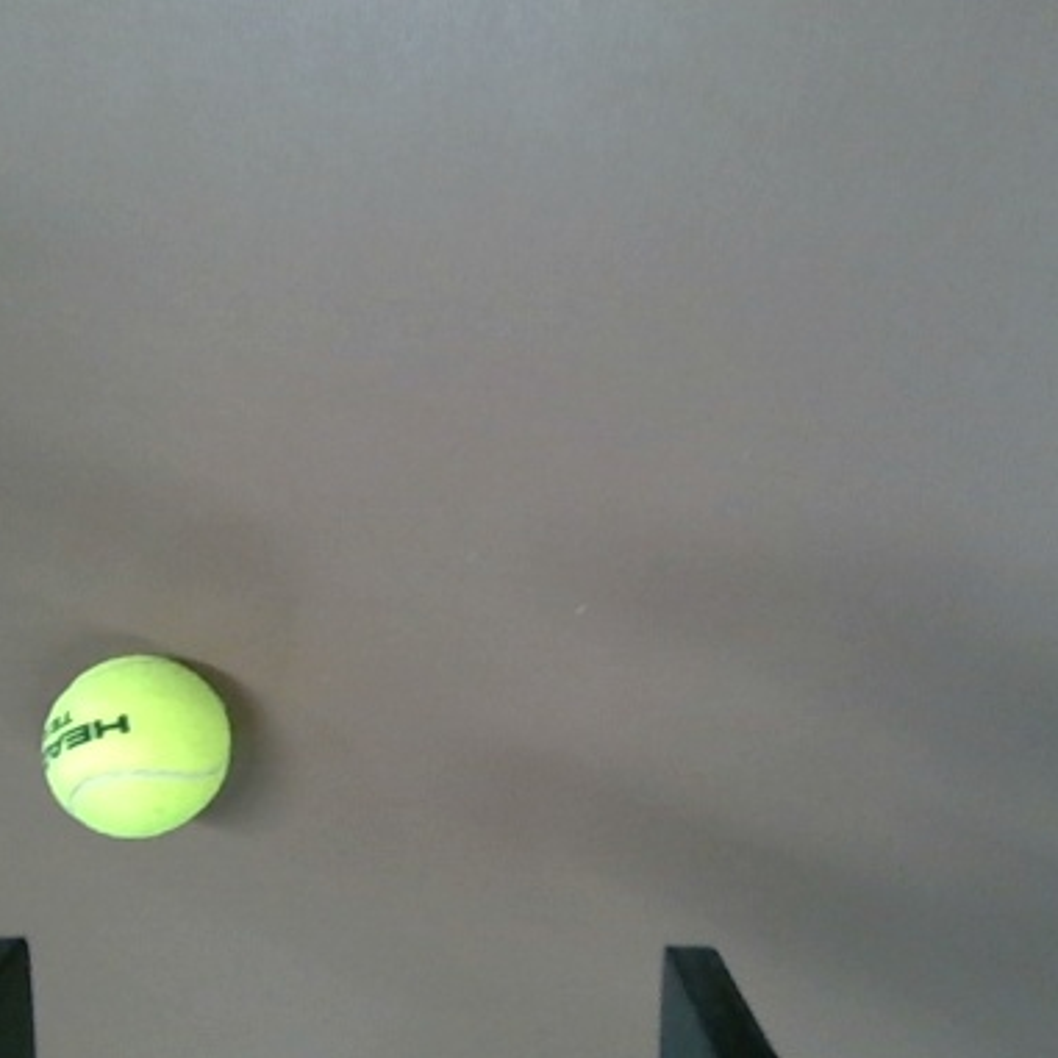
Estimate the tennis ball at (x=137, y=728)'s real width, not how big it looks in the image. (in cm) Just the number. 6.6
